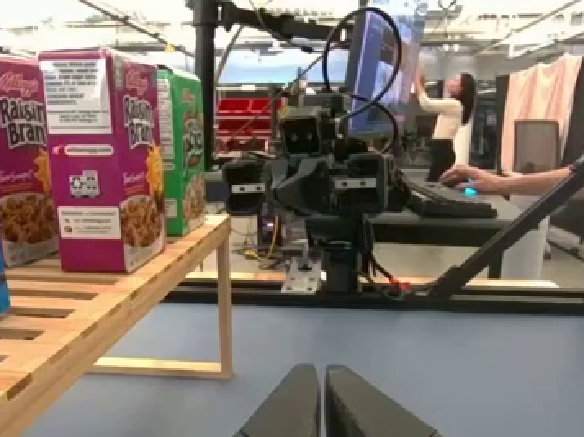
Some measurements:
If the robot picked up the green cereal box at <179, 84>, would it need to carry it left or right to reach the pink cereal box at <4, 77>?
left

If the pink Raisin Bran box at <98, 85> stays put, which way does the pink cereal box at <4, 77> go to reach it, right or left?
right

